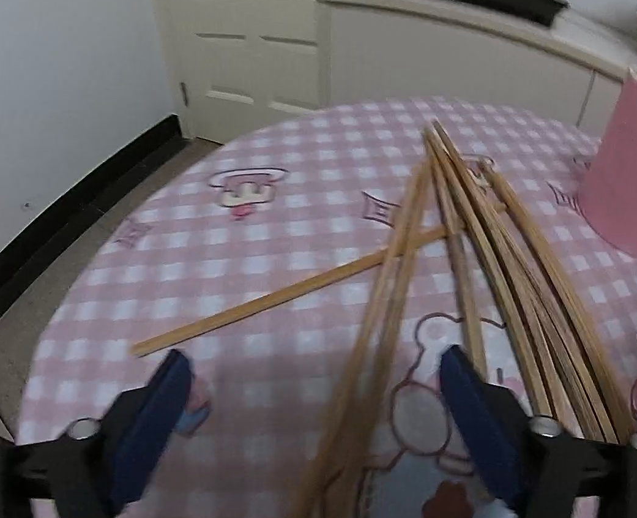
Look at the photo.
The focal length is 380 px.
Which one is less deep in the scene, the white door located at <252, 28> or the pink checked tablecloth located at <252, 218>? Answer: the pink checked tablecloth
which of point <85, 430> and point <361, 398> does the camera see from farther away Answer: point <361, 398>
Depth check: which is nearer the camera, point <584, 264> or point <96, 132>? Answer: point <584, 264>
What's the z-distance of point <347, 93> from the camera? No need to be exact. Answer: 22 inches
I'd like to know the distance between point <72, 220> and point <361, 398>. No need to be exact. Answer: 59 inches
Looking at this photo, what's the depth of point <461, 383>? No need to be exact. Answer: 4 inches
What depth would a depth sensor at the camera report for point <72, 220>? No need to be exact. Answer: 50 inches
